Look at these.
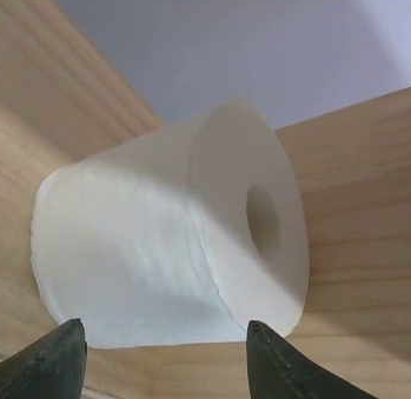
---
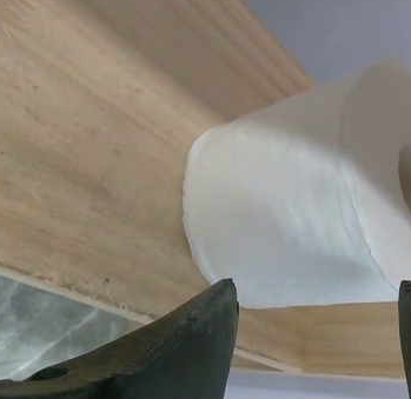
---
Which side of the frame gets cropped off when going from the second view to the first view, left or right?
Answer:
left
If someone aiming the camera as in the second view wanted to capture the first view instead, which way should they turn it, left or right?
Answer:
right
